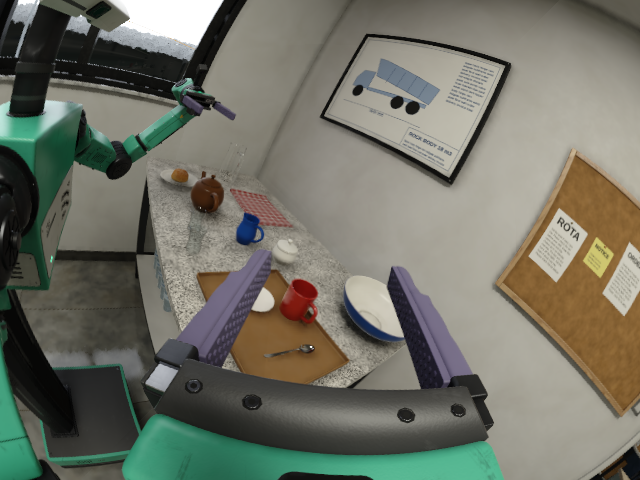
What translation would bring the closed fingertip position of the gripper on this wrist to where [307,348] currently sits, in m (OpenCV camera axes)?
(-0.039, 0.253, 0.420)

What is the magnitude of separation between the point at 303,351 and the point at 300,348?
1.1 cm

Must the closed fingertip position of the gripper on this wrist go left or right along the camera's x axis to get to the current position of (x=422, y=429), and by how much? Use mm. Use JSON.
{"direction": "right", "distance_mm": 17}

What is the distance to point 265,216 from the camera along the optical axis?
1158 millimetres

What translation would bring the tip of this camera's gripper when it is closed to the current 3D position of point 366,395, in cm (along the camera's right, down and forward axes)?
(0.5, 1.9, -11.3)

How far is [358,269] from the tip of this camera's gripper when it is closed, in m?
1.033

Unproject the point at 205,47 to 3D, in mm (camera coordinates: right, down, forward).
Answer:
(-684, -1150, 1065)

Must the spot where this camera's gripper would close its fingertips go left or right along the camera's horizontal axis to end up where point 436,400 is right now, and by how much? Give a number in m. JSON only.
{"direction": "right", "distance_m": 0.023}

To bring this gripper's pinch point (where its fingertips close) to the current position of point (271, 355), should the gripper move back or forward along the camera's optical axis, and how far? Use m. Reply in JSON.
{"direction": "forward", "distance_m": 0.350}

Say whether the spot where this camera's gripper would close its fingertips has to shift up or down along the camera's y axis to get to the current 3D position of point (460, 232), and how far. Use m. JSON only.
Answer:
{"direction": "up", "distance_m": 0.049}

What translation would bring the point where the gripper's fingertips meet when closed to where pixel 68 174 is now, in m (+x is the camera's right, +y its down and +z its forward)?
(-0.451, -0.136, 0.101)

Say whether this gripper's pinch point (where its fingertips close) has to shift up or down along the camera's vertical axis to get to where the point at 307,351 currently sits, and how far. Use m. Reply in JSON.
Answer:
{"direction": "down", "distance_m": 0.258}

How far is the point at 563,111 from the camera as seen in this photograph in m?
0.525

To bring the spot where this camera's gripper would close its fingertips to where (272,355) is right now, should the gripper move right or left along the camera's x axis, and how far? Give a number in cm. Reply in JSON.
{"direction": "left", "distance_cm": 11.5}

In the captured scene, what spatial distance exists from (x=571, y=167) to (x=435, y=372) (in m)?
1.004

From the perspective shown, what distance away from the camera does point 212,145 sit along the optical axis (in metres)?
1.445

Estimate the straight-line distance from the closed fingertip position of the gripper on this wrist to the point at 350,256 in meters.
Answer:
1.057

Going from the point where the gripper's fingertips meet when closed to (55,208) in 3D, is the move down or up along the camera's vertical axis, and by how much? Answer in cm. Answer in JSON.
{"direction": "up", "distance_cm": 6.7}

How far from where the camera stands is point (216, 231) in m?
0.853

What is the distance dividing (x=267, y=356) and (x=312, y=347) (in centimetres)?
12.9
